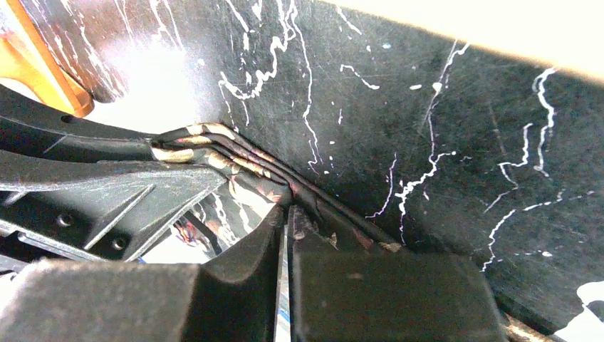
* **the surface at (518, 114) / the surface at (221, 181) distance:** 13.5 cm.
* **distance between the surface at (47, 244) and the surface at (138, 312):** 16.0 cm.
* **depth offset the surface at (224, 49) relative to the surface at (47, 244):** -2.6 cm.
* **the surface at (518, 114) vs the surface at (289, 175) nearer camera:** The surface at (518, 114).
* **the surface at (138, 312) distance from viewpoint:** 3.1 cm.
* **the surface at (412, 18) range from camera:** 6.8 cm.
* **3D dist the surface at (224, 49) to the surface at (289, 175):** 5.9 cm.
